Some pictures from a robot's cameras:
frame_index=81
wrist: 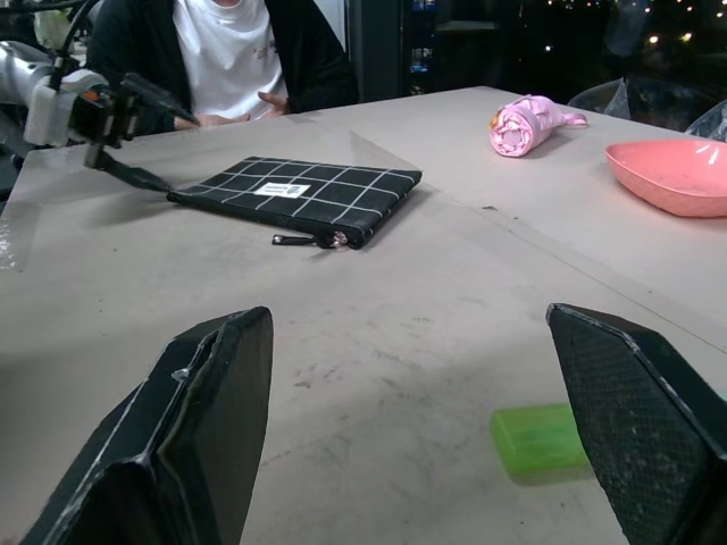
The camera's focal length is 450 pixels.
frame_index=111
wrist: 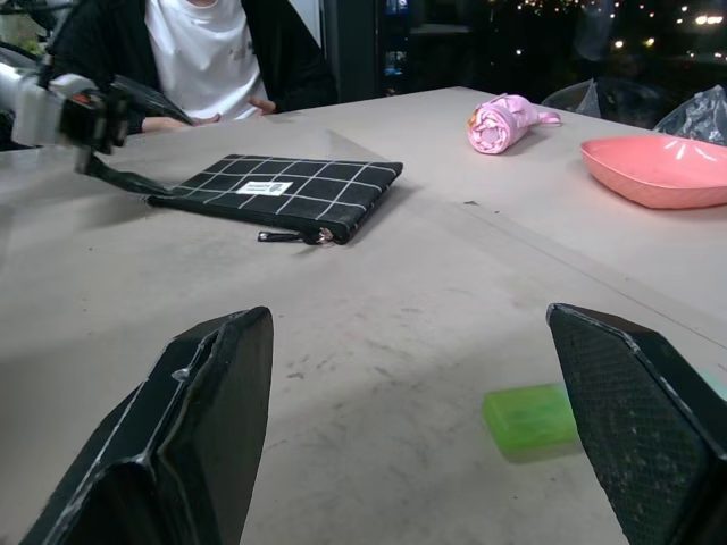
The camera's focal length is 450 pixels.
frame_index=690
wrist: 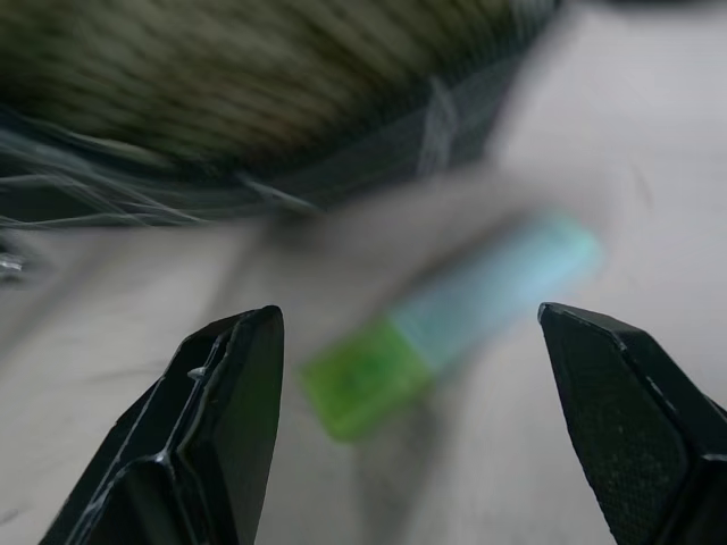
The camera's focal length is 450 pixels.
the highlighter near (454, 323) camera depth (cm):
14.7
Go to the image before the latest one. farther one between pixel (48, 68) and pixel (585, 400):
pixel (48, 68)
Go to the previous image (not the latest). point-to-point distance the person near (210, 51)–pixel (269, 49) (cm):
13.4
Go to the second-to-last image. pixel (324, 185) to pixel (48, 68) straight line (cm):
23.8
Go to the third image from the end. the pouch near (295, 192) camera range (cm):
40.4
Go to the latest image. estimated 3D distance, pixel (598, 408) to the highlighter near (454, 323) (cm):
7.0
